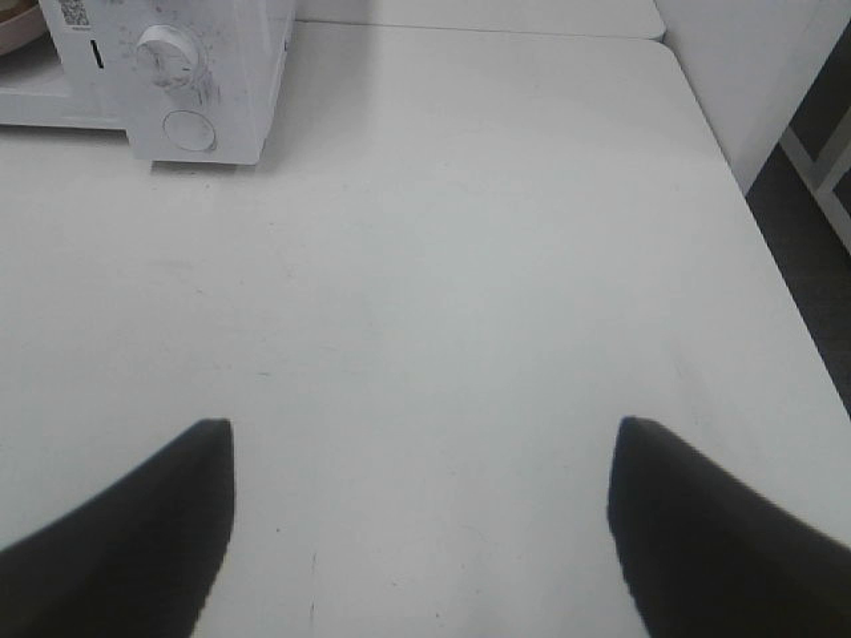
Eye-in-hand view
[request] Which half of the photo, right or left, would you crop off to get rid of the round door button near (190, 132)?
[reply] left
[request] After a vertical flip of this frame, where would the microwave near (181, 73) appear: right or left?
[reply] left
